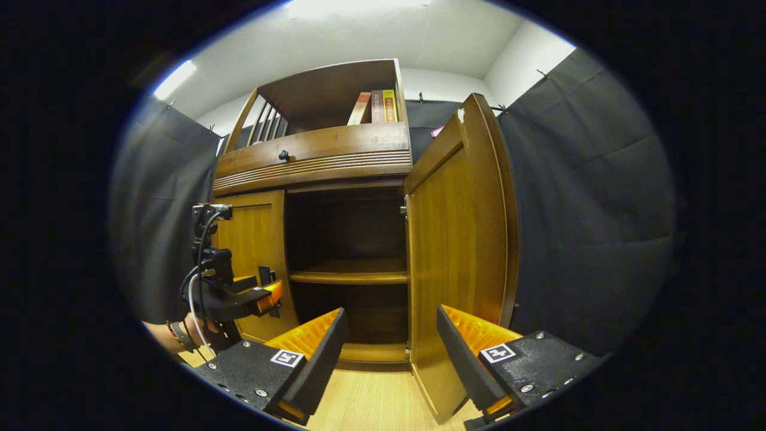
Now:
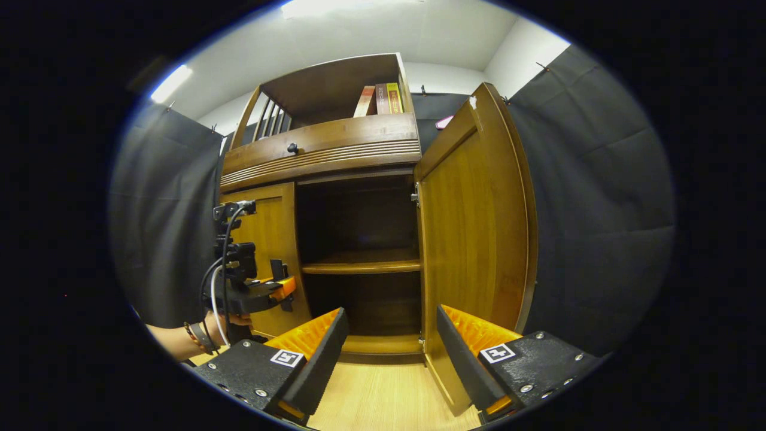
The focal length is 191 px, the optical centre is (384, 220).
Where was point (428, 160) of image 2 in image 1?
[417, 172]
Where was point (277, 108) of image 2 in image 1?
[274, 111]
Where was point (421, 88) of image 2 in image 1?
[419, 96]
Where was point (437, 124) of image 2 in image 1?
[432, 133]
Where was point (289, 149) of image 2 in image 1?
[281, 157]
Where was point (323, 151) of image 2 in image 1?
[314, 159]
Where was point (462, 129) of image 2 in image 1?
[451, 141]
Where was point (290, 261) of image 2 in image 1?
[278, 269]
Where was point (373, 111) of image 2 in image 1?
[368, 119]
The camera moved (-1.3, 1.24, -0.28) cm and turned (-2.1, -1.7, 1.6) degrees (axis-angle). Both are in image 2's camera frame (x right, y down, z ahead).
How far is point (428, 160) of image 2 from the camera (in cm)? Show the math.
In image 1: (417, 172)
Lens distortion: too large to triangulate
Estimated depth ≈ 29.5 cm
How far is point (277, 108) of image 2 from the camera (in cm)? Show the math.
In image 1: (274, 111)
Lens distortion: too large to triangulate
Estimated depth ≈ 72.3 cm
